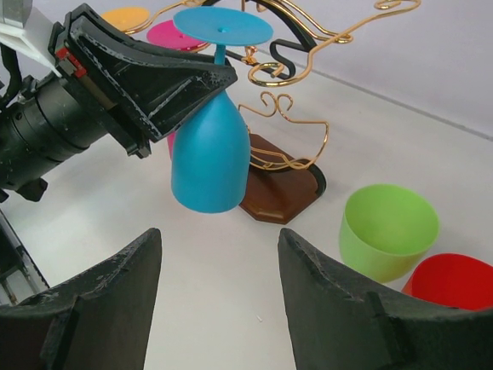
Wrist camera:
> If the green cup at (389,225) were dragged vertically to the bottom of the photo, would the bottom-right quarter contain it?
yes
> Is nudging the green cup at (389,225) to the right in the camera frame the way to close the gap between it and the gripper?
no
